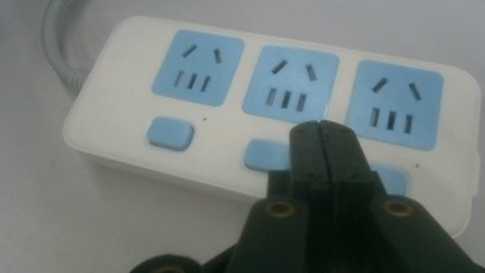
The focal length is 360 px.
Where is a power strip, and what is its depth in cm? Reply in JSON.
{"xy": [199, 92], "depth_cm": 14.9}
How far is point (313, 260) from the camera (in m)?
0.079
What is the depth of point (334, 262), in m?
0.079
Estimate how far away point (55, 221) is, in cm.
16.5
